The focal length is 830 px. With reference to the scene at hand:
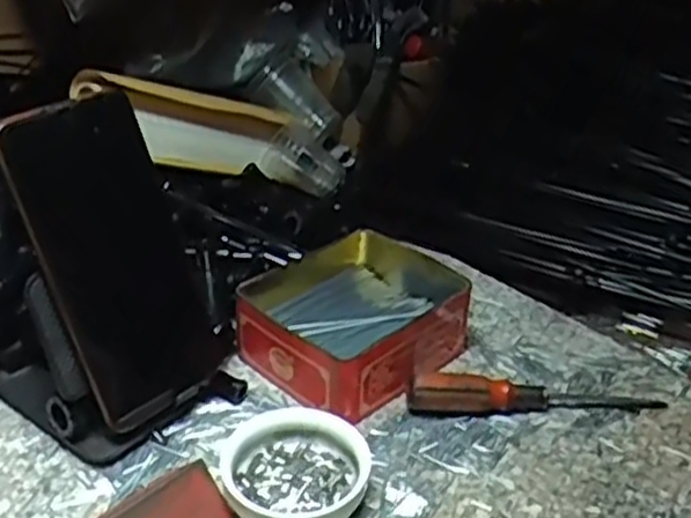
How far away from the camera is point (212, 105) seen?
666mm

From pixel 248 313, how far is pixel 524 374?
0.176 m

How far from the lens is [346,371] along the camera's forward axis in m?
0.452

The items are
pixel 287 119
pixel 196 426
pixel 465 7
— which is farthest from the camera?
pixel 465 7

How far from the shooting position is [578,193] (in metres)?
0.640

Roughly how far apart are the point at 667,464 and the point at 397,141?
45.9 centimetres

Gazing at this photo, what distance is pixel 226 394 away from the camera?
484 millimetres

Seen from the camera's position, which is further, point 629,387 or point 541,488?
point 629,387

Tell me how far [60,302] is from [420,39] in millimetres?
497

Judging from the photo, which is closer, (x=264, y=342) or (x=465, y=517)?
(x=465, y=517)

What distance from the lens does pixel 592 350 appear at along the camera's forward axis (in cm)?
53.7

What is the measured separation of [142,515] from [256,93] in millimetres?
480

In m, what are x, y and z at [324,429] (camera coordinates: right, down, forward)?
(-0.011, 0.089, 0.433)

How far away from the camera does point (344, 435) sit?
0.429 meters

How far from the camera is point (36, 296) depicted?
0.413 m

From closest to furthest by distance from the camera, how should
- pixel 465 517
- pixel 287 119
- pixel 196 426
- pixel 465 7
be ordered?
1. pixel 465 517
2. pixel 196 426
3. pixel 287 119
4. pixel 465 7

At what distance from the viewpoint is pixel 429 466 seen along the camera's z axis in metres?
0.447

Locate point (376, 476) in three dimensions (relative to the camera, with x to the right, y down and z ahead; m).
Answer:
(0.016, 0.115, 0.437)

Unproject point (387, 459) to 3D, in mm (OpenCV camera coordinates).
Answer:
(23, 108, 449)

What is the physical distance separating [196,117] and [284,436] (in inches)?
12.28

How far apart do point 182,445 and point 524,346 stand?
22.7 centimetres

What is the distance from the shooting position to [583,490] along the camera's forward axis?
1.424 feet

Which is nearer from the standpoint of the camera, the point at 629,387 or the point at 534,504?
the point at 534,504
